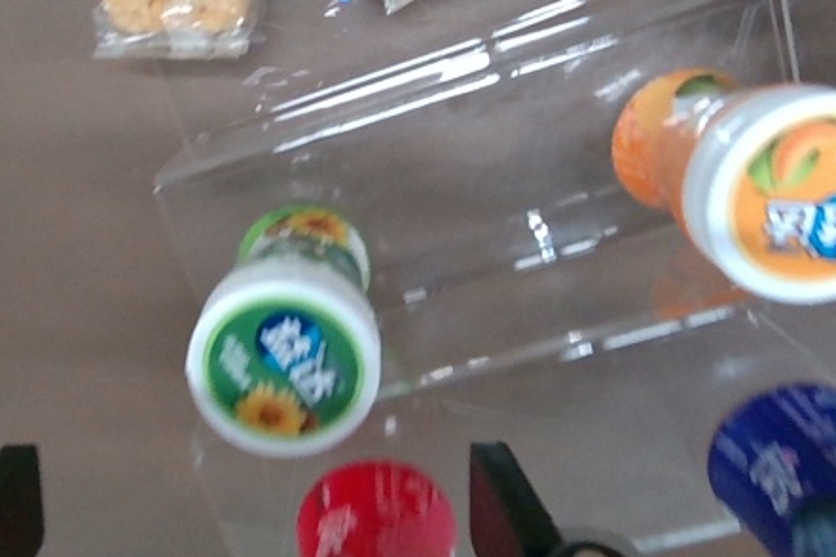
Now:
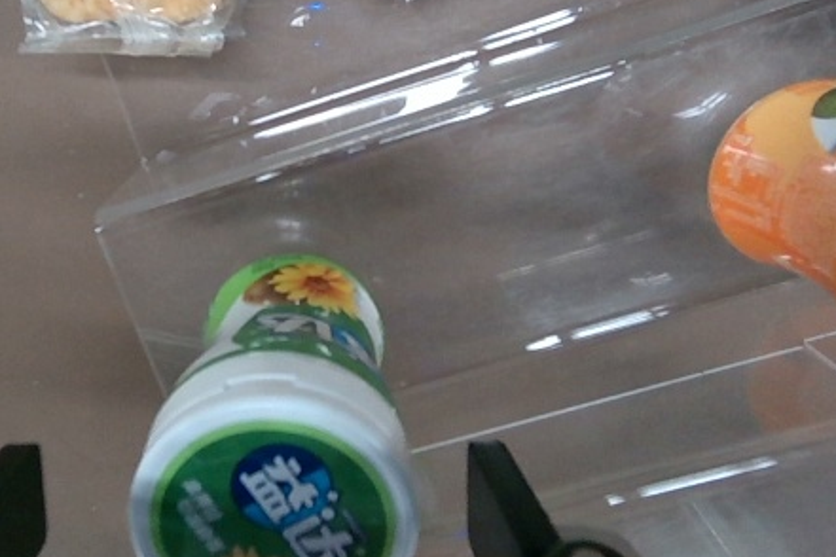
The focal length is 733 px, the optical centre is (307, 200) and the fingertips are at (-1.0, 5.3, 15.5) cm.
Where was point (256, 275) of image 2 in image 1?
[275, 219]
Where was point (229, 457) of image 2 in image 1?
[254, 321]
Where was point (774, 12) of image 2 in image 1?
[667, 17]
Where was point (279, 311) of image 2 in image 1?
[290, 239]
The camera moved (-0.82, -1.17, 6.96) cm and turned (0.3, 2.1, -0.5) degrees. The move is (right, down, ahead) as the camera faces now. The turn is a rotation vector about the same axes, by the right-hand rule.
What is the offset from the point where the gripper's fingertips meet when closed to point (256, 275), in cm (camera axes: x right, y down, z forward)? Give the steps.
Same point in image 1: (275, 219)
Lens distortion: small
Without the rotation = (275, 219) rotated by (-0.3, -2.1, 0.5) degrees = (248, 222)
Shift in y = 222 − 275 = -53 px
Pixels from centre = 222 − 200 = 22 px
Depth = (focal length × move down − pixels from centre × move ahead) / shift = (733 × (-1.17) − 22 × 6.96) / (-53) = (-857.61 − 153.12) / (-53) = -1010.73 / (-53) = 19.1 cm
Right of the camera = (x − centre x) × depth / focal length = (256 − 307) × 19.1 / 733 = -1.3 cm
Down from the camera = (y − centre y) × depth / focal length = (275 − 200) × 19.1 / 733 = 2.0 cm
Offset = (right, down, depth) − fingertips = (-1.3, 2.0, 19.1) − (-1.0, 5.3, 15.5) = (-0.3, -3.3, 3.6) cm
Between the fingers? no
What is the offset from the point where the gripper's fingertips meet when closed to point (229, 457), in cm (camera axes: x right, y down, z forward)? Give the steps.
Same point in image 1: (254, 321)
Lens distortion: small
Without the rotation = (254, 321) rotated by (-0.3, -2.1, 0.5) degrees = (226, 325)
Shift in y = 325 − 457 = -132 px
Pixels from centre = 325 − 200 = 125 px
Depth = (focal length × move down − pixels from centre × move ahead) / shift = (733 × (-1.17) − 125 × 6.96) / (-132) = (-857.61 − 870) / (-132) = -1727.61 / (-132) = 13.1 cm
Right of the camera = (x − centre x) × depth / focal length = (229 − 307) × 13.1 / 733 = -1.4 cm
Down from the camera = (y − centre y) × depth / focal length = (457 − 200) × 13.1 / 733 = 4.6 cm
Offset = (right, down, depth) − fingertips = (-1.4, 4.6, 13.1) − (-1.0, 5.3, 15.5) = (-0.4, -0.7, -2.4) cm
Between the fingers? maybe
